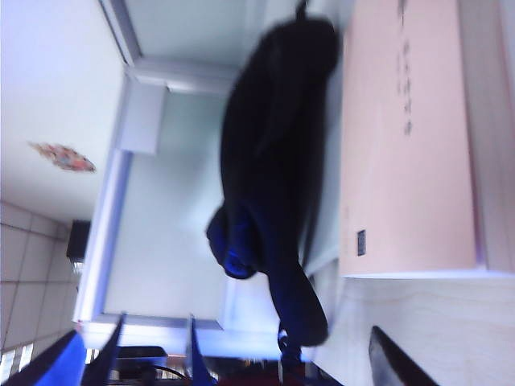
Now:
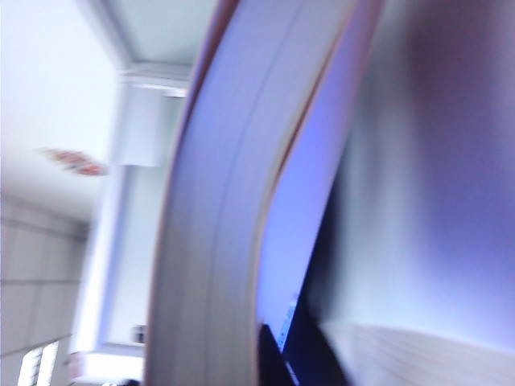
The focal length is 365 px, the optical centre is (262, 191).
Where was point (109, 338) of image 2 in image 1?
[108, 310]
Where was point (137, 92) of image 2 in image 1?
[141, 84]
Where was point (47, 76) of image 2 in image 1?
[53, 68]
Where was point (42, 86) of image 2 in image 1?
[45, 77]
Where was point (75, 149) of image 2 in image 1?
[68, 142]
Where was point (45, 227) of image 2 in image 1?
[26, 225]
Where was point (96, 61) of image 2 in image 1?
[102, 55]
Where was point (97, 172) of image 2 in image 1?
[83, 168]
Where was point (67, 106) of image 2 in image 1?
[67, 98]
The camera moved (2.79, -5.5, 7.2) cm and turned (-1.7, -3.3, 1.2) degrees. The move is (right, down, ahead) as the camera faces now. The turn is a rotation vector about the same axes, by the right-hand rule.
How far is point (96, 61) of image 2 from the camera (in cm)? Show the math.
Match in image 1: (102, 55)
Lens distortion: small
Without the rotation = (102, 55) rotated by (1.7, 3.3, -1.2) degrees = (122, 49)
Parallax in x = 122 − 96 = 26 px
Pixels from centre = 122 − 262 = -140 px
Depth = (focal length × move right − pixels from centre × move ahead) / parallax = (365 × 2.79 − (-140) × 7.2) / 26 = (1018.35 − (-1008)) / 26 = 2026.35 / 26 = 77.9 cm
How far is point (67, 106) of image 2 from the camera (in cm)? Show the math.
Match in image 1: (67, 98)
Lens distortion: small
Without the rotation = (67, 98) rotated by (1.7, 3.3, -1.2) degrees = (90, 93)
Parallax in x = 90 − 67 = 23 px
Pixels from centre = 90 − 262 = -172 px
Depth = (focal length × move right − pixels from centre × move ahead) / parallax = (365 × 2.79 − (-172) × 7.2) / 23 = (1018.35 − (-1238.4)) / 23 = 2256.75 / 23 = 98.1 cm
